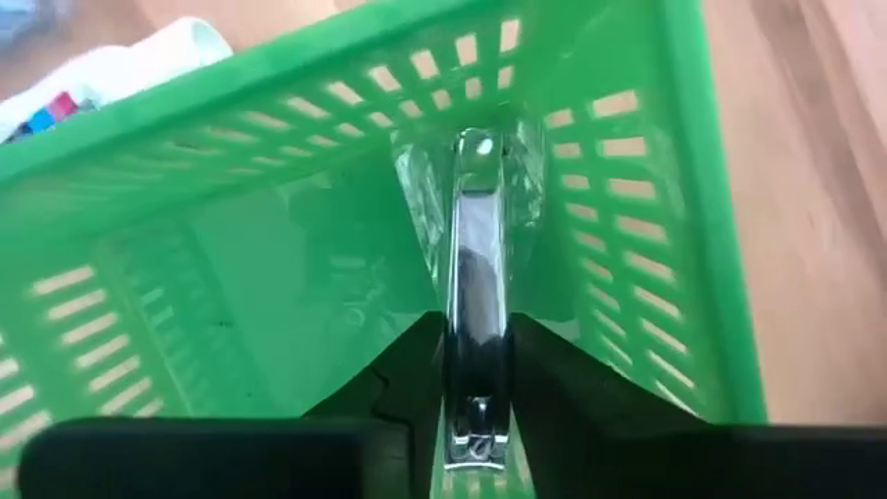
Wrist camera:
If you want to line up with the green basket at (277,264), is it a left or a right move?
Left, that's it.
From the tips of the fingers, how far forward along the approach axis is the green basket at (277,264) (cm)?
Estimated 1.9 cm.
